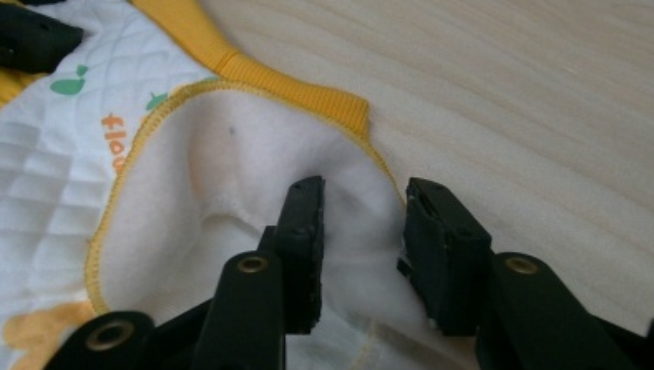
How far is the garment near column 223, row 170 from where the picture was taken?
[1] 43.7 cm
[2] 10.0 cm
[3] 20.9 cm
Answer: 2
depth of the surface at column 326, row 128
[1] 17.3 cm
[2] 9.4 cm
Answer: 2
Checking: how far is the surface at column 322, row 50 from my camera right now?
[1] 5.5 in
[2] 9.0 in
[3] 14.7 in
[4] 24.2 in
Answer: 1
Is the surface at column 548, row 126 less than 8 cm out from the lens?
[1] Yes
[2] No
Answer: 2
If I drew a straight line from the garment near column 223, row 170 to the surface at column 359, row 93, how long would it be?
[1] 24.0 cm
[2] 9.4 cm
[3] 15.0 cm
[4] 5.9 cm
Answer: 4
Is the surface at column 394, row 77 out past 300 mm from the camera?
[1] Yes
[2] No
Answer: 2
